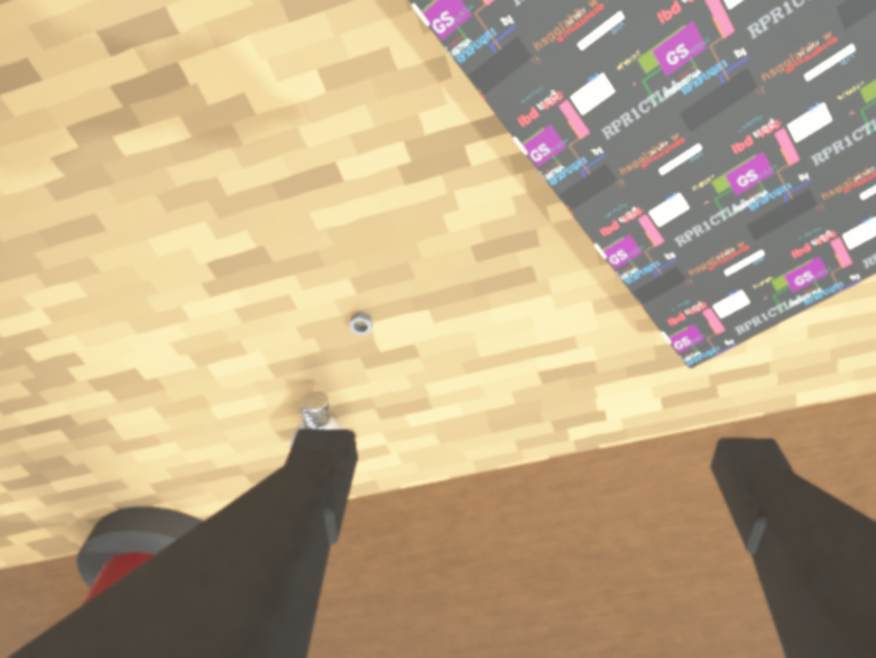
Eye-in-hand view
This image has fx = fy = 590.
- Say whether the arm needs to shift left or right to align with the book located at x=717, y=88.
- I'd say right.
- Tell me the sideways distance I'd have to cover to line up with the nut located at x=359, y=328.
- For the nut located at x=359, y=328: 6.9 cm to the left.
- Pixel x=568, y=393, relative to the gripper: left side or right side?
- Should be right.
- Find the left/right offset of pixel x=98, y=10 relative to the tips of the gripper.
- Maybe 14.7 cm to the left.
